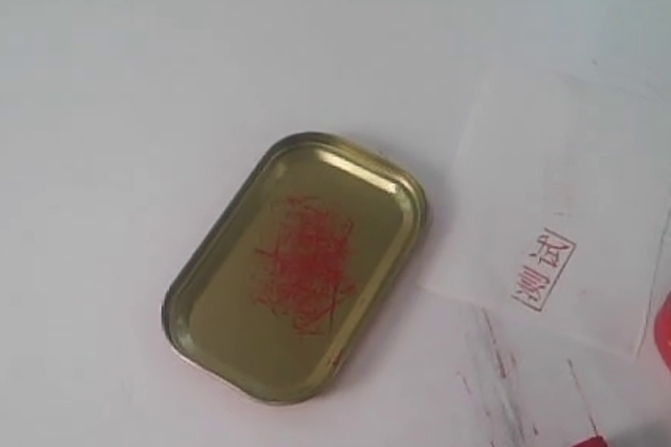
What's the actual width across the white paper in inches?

4.0 inches.

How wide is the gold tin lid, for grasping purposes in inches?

3.4 inches.

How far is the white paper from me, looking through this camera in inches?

15.0 inches.

